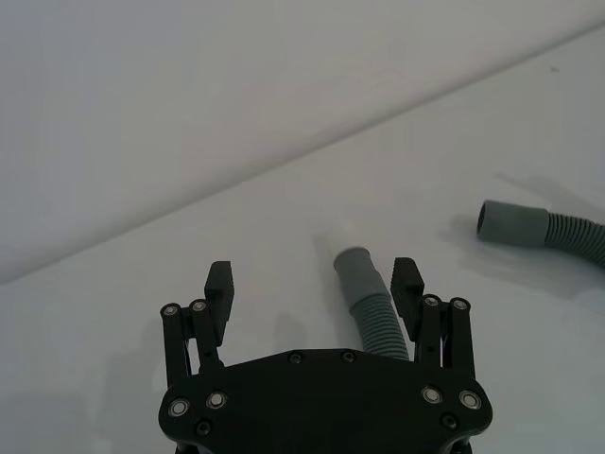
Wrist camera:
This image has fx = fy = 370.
Ranking the point at (464, 160) and the point at (550, 369) by depth, the farther comes out as the point at (464, 160).
The actual distance between the point at (572, 373) and the point at (464, 160) is close to 20.4 cm.
The point at (430, 235) lies at roughly 29.4 cm from the camera.
A straight line from the point at (550, 369) to the point at (498, 270) would be 7.4 cm long.
Comparing the point at (498, 270) and the point at (270, 432), the more distant object is the point at (498, 270).
From where the picture was taken, the point at (572, 373) is about 22.0 cm away.
